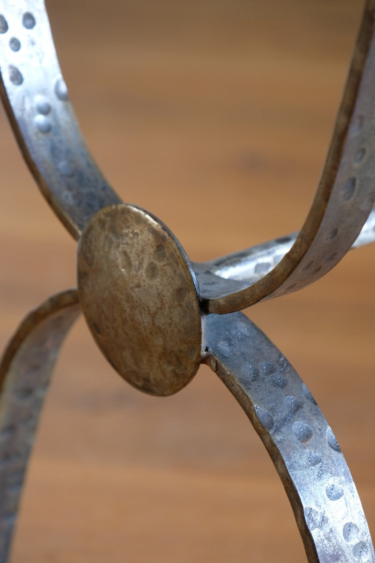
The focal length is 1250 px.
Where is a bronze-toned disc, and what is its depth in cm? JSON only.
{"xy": [140, 298], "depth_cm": 31.1}
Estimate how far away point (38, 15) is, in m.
0.349
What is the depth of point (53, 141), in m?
0.357
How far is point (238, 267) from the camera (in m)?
0.338
